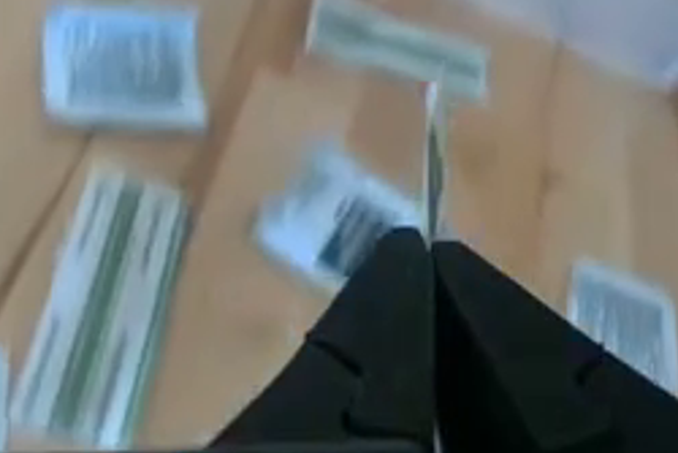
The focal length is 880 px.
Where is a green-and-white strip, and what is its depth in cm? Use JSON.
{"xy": [98, 329], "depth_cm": 26.1}
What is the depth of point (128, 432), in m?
0.25
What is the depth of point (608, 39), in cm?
44.2
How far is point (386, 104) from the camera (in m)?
0.37
